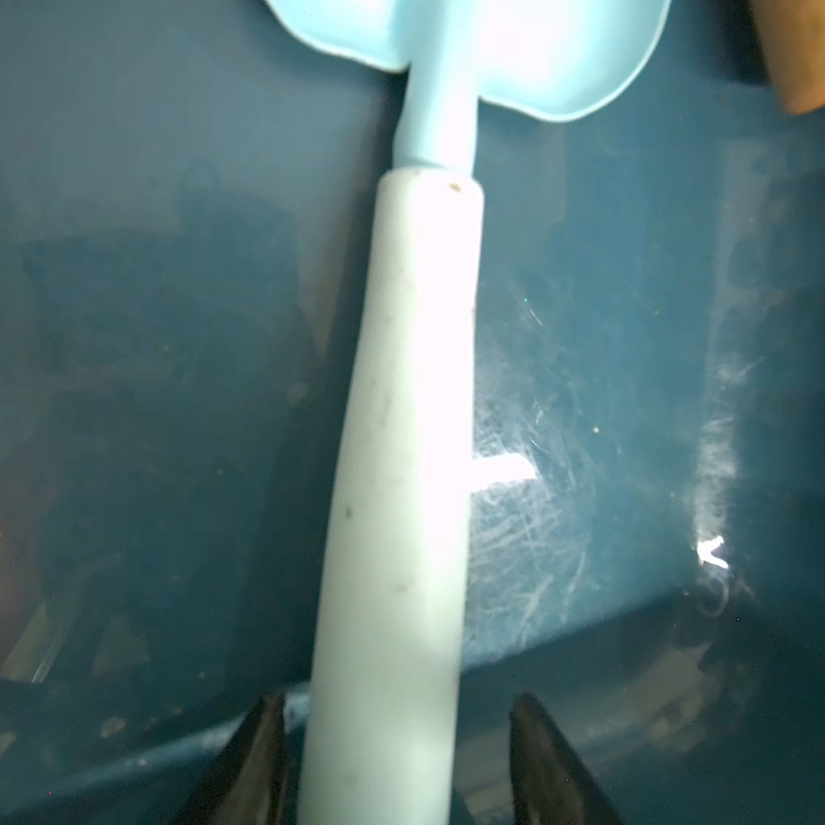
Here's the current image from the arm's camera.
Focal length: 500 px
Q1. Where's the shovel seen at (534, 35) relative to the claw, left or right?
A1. right

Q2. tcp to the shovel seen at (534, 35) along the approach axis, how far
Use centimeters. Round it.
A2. 4cm.

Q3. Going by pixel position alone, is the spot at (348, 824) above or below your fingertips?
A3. In the photo, the spot at (348, 824) is below the fingertips.

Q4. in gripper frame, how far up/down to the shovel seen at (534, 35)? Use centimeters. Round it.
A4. You'd move 10cm up.

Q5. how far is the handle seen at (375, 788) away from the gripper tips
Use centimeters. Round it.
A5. I'd put it at 2cm.

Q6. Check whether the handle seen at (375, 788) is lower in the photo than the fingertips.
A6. Yes.

